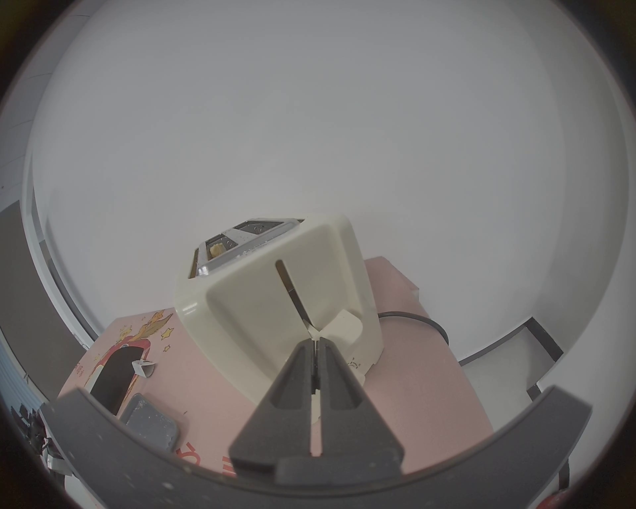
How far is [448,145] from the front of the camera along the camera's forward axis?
253 millimetres

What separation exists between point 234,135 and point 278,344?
32.4 cm

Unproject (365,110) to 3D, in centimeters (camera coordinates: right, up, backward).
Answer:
(8.3, 24.8, -23.8)

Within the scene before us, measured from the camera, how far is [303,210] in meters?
0.314

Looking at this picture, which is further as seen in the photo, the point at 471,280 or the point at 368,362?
the point at 471,280

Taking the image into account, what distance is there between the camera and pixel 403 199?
1.001ft

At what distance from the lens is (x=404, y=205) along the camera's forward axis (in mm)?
311

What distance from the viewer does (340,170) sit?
0.934 feet

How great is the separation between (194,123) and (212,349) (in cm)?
37.6

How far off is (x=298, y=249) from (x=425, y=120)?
1.164ft

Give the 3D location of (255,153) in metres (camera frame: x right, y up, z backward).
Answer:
(-0.107, 0.173, -0.262)

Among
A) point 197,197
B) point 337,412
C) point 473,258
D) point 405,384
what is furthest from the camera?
point 473,258

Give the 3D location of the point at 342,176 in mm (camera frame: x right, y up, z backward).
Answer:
(44, 138, -289)

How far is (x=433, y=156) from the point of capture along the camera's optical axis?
26.7cm

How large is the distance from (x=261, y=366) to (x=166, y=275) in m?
0.477

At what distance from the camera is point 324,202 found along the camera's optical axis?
1.014 feet

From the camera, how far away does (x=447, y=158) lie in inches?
10.38

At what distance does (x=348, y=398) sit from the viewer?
5.2 cm

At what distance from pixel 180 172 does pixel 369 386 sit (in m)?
0.456

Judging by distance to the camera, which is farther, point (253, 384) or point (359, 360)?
point (359, 360)

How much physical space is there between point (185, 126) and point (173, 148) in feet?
0.162

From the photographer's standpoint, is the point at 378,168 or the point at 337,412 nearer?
the point at 337,412

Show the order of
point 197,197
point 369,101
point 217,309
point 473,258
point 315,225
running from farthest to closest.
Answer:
point 473,258 > point 197,197 > point 369,101 > point 315,225 > point 217,309
